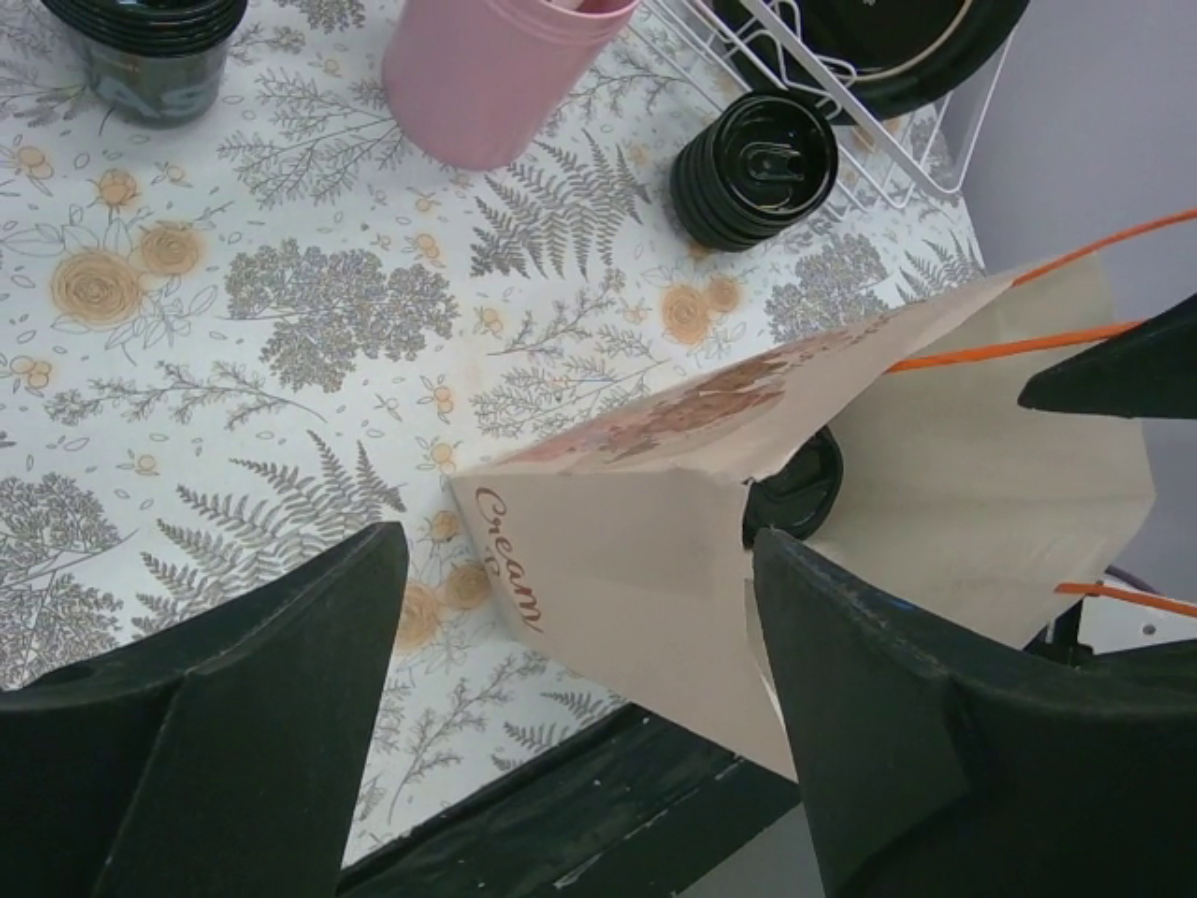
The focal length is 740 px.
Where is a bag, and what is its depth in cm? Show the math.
Position in the image: (979, 500)
Endpoints: (549, 654), (1138, 425)
Apparent span = √((1138 − 549)² + (654 − 425)²) = 632 px
Real span ≈ 28.9 cm
Depth = focal length × real span / apparent span = 740 × 28.9 / 632 = 33.8 cm
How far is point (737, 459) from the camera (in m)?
0.23
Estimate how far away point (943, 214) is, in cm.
69.3
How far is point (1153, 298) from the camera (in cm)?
64.2
